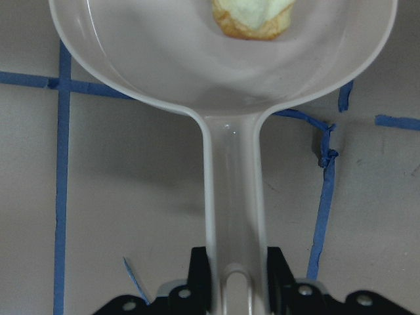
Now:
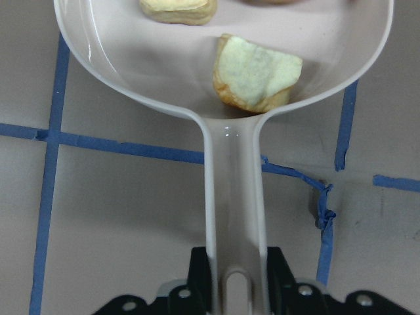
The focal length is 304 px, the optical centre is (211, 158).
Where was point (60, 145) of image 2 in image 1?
[71, 92]
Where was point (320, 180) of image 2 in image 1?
[324, 121]
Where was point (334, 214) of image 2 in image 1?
[336, 154]
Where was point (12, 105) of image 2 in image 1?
[21, 54]
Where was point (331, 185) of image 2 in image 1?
[334, 125]
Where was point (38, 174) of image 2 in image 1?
[52, 122]
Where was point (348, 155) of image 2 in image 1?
[352, 96]
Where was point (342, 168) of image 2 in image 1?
[346, 108]
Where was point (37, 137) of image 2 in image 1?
[49, 85]
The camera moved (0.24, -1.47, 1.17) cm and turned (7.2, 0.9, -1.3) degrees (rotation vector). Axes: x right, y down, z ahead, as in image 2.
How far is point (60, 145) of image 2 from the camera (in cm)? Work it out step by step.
Match in image 1: (71, 92)
Lens distortion: small
Without the rotation = (71, 92) rotated by (-7.2, -0.9, 1.3) degrees = (69, 128)
Disparity in y = 128 - 145 = -17 px
Pixels from centre = 128 - 158 = -30 px
Depth = (focal length · move down - pixels from centre · move ahead) / disparity = (304 · (-1.47) - (-30) · 1.17) / (-17) = (-446.88 - (-35.1)) / (-17) = -411.78 / (-17) = 24.2 cm
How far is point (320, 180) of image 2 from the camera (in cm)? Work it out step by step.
Match in image 1: (324, 121)
Lens distortion: small
Without the rotation = (324, 121) rotated by (-7.2, -0.9, 1.3) degrees = (318, 162)
Disparity in y = 162 - 180 = -18 px
Pixels from centre = 162 - 158 = 4 px
Depth = (focal length · move down - pixels from centre · move ahead) / disparity = (304 · (-1.47) - 4 · 1.17) / (-18) = (-446.88 - 4.68) / (-18) = -451.56 / (-18) = 25.1 cm
